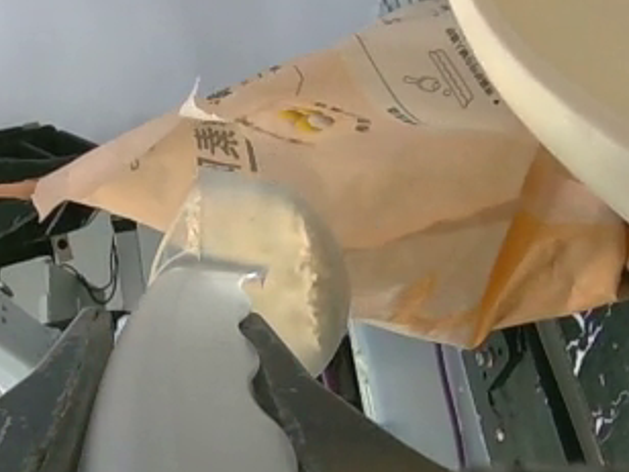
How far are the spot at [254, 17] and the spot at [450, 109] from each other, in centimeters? 55.2
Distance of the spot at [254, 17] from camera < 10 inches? no
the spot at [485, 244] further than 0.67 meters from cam no
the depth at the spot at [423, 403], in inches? 31.1
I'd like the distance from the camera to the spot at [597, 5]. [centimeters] 19.9
